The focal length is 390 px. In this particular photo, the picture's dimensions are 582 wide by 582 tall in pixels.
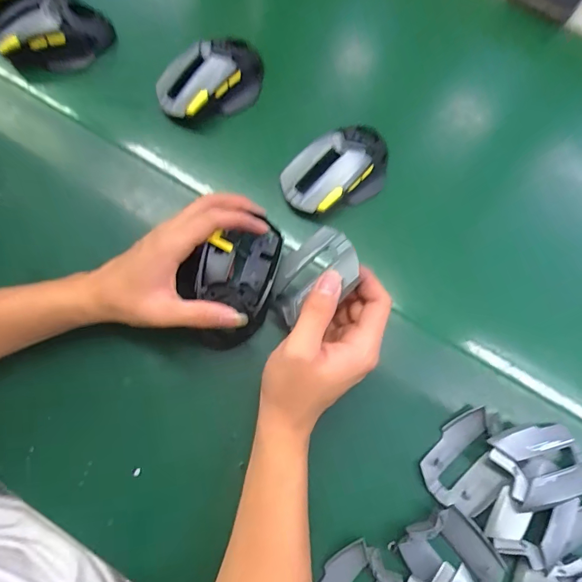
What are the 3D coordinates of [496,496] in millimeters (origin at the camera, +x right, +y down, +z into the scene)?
(164, 164, 310)

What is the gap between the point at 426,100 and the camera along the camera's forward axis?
3.357ft

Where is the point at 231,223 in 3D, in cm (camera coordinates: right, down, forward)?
(-4.7, -5.3, 30.8)

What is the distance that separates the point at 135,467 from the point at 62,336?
12.7 centimetres

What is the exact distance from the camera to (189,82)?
0.373 meters

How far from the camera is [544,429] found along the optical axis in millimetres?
319

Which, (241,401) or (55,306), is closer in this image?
(55,306)

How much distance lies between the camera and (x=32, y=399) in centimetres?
33.3

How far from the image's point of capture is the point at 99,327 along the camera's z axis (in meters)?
0.334

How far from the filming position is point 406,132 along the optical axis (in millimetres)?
1174

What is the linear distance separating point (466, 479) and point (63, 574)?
35.2 cm

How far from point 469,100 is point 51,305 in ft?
3.573

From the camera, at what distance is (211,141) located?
43.3 cm

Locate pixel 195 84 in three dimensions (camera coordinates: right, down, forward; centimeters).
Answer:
(-9.2, -20.0, 37.6)

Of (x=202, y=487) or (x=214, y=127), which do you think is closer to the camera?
(x=202, y=487)

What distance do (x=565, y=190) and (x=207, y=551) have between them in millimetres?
947

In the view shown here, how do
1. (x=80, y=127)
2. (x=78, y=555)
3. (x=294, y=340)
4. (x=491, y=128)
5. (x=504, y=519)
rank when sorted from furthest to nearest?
(x=491, y=128)
(x=80, y=127)
(x=78, y=555)
(x=504, y=519)
(x=294, y=340)

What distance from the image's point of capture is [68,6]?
0.401 metres

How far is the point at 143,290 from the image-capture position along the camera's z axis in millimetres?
295

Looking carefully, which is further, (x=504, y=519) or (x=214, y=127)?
(x=214, y=127)

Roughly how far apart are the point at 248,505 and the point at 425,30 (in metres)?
0.900

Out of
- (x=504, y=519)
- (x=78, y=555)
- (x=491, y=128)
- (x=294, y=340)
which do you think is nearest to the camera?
(x=294, y=340)

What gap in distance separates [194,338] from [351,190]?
0.200 m
